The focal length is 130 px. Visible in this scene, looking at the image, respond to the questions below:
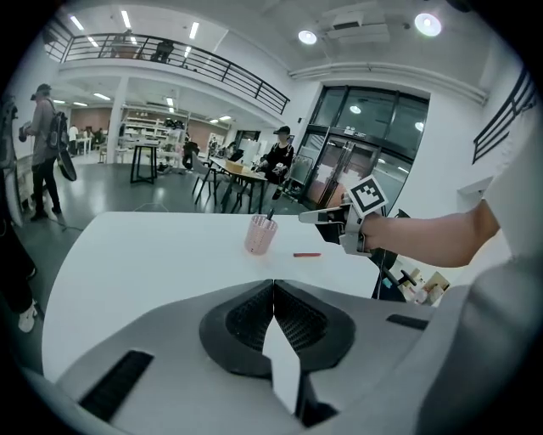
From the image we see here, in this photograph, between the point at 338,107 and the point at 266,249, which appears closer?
the point at 266,249

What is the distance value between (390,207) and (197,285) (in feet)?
12.849

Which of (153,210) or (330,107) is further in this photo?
(330,107)

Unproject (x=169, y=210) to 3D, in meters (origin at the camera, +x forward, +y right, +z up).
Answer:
(1.539, -1.466, 0.097)

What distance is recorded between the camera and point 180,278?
234 millimetres

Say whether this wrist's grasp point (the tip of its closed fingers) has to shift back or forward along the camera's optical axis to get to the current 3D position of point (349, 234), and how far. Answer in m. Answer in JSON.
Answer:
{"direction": "forward", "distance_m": 0.124}

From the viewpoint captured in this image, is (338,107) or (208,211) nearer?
(208,211)

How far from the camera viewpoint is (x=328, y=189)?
371.1cm

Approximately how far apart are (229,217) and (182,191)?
230.3 cm

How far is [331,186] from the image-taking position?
11.970 feet

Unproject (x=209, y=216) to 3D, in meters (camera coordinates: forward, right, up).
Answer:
(0.497, -0.256, 0.004)

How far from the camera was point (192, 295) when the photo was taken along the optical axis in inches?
8.48

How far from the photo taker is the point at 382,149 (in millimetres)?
2572

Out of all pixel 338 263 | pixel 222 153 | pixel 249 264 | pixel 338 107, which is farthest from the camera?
pixel 222 153

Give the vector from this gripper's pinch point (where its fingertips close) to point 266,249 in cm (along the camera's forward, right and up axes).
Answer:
(31.0, -2.7, -5.4)

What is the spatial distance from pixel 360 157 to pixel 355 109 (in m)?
1.745

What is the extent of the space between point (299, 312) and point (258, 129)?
6.271 meters

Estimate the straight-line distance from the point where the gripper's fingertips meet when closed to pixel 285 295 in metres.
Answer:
0.023

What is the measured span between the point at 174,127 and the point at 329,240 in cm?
461.7

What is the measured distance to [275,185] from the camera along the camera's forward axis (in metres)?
2.040

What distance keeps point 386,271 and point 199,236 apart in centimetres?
130.5

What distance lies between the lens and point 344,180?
337.8cm

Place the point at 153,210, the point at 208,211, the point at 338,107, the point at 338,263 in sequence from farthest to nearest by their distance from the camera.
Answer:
the point at 338,107
the point at 208,211
the point at 153,210
the point at 338,263

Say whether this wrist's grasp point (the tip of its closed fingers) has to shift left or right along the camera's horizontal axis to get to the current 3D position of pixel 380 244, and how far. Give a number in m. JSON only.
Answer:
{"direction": "right", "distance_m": 0.211}

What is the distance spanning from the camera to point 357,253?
23.3cm

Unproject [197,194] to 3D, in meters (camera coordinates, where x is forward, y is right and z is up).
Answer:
(2.311, -1.486, 0.455)

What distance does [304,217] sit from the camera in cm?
29.8
